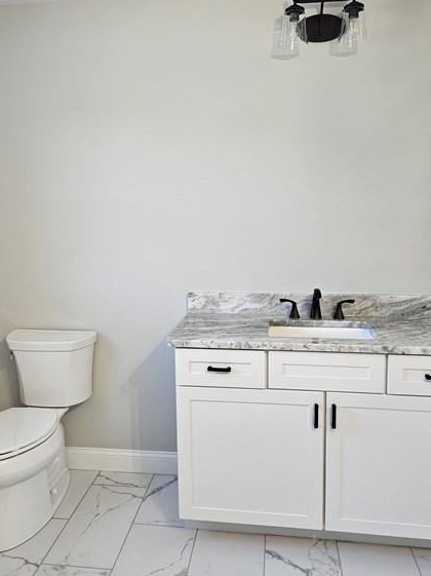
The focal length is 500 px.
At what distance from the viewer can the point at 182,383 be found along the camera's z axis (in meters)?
2.07

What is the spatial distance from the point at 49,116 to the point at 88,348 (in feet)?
3.86

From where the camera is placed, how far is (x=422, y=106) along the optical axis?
225cm

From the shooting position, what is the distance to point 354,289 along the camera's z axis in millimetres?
2410

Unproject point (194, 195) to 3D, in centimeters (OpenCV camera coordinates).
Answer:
(-10, -45, 245)

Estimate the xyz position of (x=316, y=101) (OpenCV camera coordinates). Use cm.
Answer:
(47, -86, 231)

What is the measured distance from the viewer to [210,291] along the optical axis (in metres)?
2.51

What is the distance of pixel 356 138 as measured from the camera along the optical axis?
2308mm

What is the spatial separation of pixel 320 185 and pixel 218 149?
20.4 inches

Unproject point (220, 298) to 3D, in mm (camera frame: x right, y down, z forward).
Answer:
(23, 50, 2484)

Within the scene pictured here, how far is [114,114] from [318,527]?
2072 mm

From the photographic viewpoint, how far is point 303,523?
2.06 metres

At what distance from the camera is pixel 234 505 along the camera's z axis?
210 centimetres

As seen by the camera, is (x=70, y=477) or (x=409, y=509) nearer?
(x=409, y=509)

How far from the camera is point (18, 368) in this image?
2495 millimetres

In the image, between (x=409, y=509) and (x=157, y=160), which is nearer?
(x=409, y=509)

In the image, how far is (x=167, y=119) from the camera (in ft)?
7.91

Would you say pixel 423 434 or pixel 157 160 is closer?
pixel 423 434

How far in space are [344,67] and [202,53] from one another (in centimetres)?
66

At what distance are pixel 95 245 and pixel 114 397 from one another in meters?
0.81

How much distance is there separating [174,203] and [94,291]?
61cm
